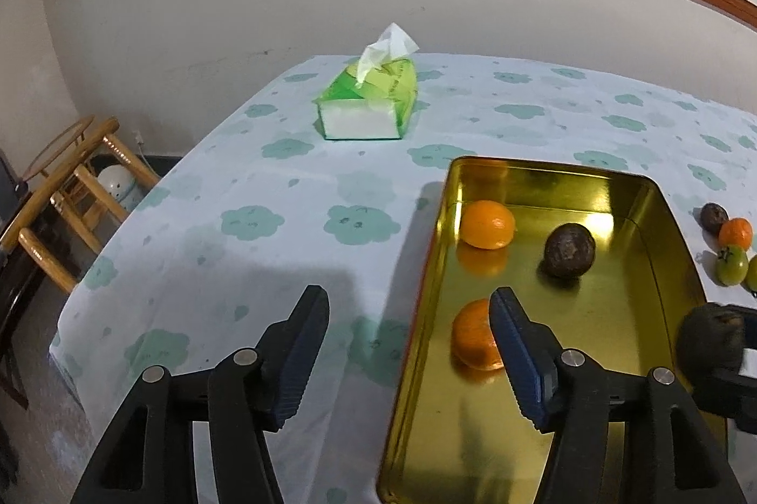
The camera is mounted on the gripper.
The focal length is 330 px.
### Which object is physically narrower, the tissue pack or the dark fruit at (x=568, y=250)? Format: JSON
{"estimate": "dark fruit"}

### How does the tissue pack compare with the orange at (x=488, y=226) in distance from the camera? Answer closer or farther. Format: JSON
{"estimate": "farther"}

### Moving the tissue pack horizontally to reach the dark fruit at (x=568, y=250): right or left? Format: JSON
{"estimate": "right"}

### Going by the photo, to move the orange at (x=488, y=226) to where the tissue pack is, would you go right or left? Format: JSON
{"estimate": "left"}

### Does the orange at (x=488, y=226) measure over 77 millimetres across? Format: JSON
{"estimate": false}

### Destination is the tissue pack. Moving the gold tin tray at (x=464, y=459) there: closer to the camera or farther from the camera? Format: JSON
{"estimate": "farther"}

